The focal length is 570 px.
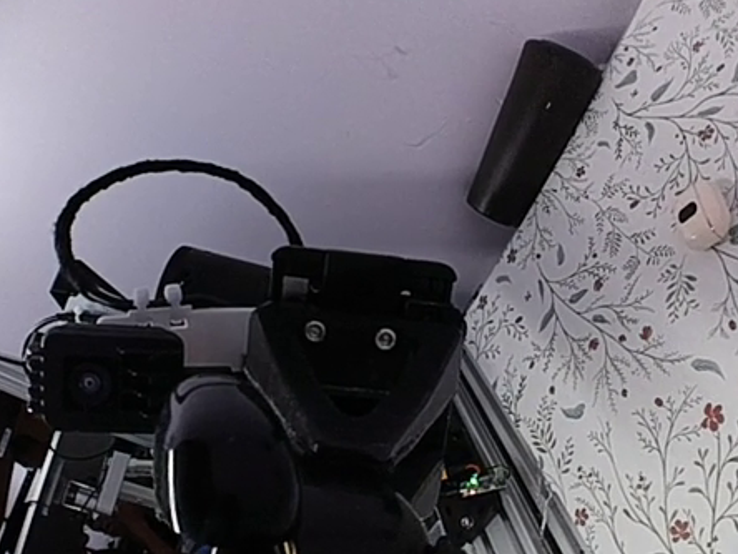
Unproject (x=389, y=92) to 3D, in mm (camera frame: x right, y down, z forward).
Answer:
(26, -211, 627)

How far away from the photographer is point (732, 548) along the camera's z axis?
0.269 meters

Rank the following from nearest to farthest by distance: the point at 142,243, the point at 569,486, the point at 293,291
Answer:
1. the point at 293,291
2. the point at 569,486
3. the point at 142,243

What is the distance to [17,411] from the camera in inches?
29.76

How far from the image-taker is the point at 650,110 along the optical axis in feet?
1.610

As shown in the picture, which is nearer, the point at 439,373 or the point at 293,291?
the point at 439,373

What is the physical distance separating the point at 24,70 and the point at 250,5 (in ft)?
0.887

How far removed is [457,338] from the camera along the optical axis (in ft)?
0.561

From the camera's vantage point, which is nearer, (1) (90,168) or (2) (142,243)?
(1) (90,168)

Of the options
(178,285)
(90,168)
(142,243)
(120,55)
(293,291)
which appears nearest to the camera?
(293,291)

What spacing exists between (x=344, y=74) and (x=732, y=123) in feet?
1.330

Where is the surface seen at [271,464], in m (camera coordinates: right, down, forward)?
(-0.014, 0.027, 0.078)

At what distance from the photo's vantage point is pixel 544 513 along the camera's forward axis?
1.398ft

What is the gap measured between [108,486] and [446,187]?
26.71 inches

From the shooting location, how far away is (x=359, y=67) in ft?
2.000

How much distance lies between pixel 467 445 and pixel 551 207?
265 millimetres

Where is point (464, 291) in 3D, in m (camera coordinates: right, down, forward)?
(0.125, 0.019, 0.736)

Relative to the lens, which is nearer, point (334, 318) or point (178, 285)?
point (334, 318)

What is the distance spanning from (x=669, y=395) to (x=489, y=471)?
195mm

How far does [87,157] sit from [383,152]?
0.346m

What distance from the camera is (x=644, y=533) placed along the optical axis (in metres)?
0.332

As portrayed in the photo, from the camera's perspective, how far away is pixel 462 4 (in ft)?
1.962

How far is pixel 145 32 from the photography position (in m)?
0.549
